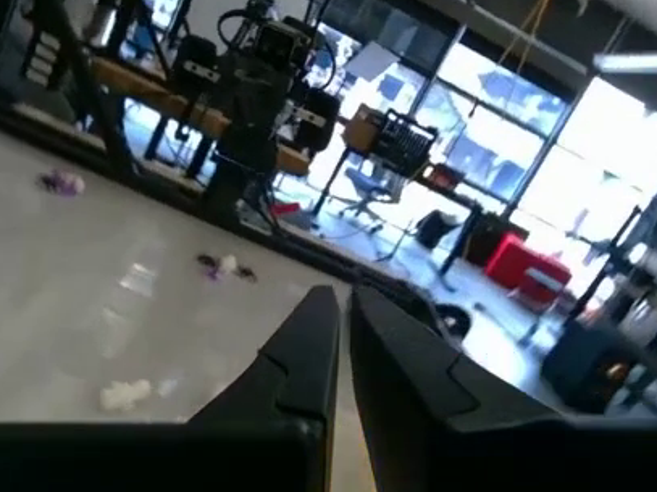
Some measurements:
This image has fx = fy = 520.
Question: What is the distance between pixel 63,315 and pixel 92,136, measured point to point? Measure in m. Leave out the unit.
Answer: 0.430

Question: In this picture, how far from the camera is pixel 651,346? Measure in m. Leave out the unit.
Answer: 2.219

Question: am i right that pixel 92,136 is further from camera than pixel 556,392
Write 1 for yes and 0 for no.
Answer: 0

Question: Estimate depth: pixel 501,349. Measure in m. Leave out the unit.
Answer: 2.521

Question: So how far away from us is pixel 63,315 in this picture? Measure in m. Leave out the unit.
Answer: 0.368

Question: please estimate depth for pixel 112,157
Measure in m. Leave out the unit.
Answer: 0.669

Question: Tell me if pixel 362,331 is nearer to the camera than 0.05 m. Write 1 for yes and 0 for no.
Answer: 0

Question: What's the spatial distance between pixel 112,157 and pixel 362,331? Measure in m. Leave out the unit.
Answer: 0.658

